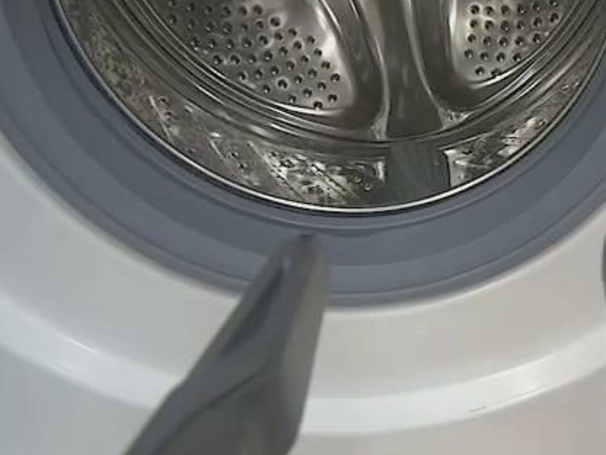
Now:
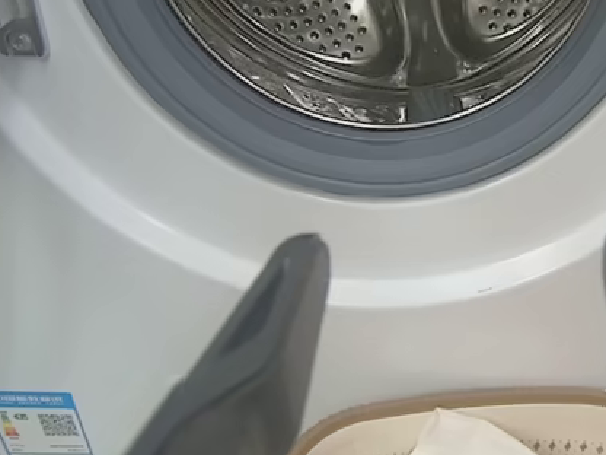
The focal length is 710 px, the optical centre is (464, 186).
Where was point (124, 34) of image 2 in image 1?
[27, 126]
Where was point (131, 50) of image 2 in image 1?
[37, 145]
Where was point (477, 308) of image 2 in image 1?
[469, 428]
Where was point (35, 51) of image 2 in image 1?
out of view
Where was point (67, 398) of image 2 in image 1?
out of view
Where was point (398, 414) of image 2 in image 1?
out of view
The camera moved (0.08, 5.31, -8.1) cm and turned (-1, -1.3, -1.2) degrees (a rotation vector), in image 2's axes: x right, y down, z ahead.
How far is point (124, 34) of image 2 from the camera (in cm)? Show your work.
In image 1: (27, 126)
Lens distortion: too large to triangulate
Depth ≈ 43.0 cm
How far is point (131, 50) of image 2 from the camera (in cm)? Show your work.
In image 1: (37, 145)
Lens distortion: small
Corrected for the turn = (37, 145) rotated by (1, 1.3, 1.2) degrees = (59, 125)
Parallax in y = 125 - 50 = 75 px
Pixels from centre = 125 - 186 = -61 px
Depth = (focal length * move down - pixels from centre * move ahead) / parallax = (710 * 5.31 - (-61) * (-8.1)) / 75 = (3770.1 - 494.1) / 75 = 3276 / 75 = 43.7 cm
